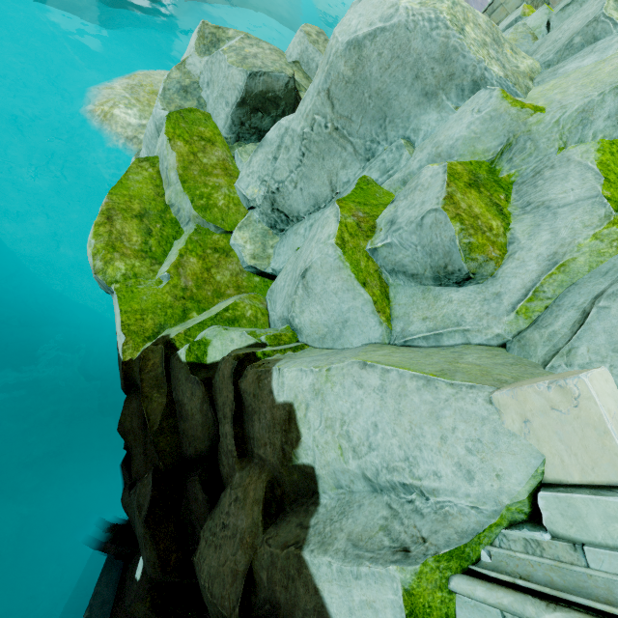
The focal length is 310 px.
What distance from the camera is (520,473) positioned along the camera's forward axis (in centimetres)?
164

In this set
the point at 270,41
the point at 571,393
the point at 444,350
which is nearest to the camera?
the point at 571,393

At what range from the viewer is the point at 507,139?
3.80 metres

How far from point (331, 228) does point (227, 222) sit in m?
3.77

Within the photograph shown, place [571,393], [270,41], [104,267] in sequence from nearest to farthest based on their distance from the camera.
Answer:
[571,393]
[104,267]
[270,41]

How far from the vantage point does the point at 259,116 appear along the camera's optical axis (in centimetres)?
786

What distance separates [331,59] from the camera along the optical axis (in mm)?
4617

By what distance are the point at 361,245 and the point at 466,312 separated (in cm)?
152

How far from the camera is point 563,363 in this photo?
2176 mm

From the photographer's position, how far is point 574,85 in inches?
146

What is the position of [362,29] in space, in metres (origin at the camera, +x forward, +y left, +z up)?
(4.25, -0.74, 3.85)

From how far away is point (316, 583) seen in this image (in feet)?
7.14

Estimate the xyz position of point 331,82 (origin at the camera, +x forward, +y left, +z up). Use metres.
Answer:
(4.82, -0.35, 3.53)

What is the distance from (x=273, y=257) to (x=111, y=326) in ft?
16.6

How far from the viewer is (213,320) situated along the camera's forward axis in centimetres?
575

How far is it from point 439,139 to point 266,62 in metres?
5.40

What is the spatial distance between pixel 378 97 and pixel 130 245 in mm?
5430

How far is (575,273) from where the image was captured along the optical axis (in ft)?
9.04

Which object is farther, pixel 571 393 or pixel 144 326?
pixel 144 326

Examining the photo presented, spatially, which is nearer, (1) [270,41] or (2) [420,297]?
(2) [420,297]

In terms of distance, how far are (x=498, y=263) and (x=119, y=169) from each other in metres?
11.5

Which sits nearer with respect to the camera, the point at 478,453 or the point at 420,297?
the point at 478,453

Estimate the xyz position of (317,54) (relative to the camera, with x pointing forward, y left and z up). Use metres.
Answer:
(9.30, -0.25, 7.66)
